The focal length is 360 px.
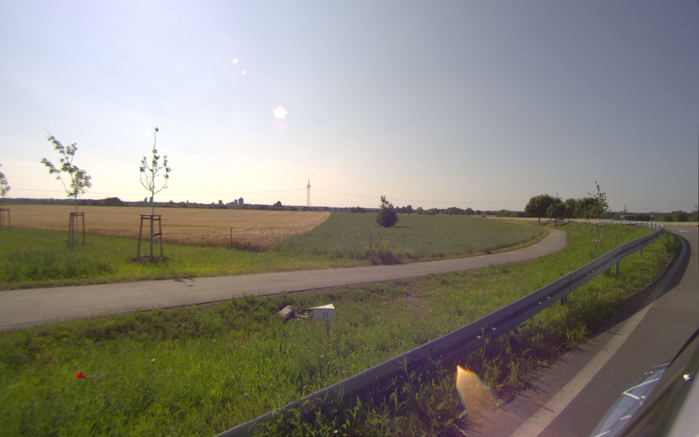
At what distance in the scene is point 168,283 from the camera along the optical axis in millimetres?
9349

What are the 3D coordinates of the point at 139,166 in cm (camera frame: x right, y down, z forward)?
(-773, -171, 1358)

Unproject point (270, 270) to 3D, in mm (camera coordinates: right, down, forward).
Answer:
(-2564, 1868, 12520)

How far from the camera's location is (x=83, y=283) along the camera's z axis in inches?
355

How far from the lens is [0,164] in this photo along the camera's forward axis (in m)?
28.8

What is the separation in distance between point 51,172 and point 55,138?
1849 millimetres

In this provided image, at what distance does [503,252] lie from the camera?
26.5 meters

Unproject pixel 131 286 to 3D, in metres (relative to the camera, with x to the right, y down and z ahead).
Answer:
(-5.19, 1.69, 8.81)

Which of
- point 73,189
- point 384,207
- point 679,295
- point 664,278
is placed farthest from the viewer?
point 384,207

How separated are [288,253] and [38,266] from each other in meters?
9.92

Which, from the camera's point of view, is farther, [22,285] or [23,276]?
[23,276]

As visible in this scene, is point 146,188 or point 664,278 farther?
point 146,188

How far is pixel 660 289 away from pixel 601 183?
121 feet

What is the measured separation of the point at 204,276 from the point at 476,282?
8.72 metres

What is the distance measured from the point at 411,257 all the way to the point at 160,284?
13187mm

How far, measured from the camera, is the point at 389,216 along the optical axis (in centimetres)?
7481

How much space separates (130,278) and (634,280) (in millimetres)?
12250

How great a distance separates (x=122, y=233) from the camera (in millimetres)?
24832

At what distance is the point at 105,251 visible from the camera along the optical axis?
16218 millimetres

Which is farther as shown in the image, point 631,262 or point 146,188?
point 146,188

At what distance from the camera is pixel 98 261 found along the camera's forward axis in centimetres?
1251

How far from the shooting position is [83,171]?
2080 centimetres

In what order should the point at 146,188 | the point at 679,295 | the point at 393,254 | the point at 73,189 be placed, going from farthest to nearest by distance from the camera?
1. the point at 73,189
2. the point at 393,254
3. the point at 146,188
4. the point at 679,295
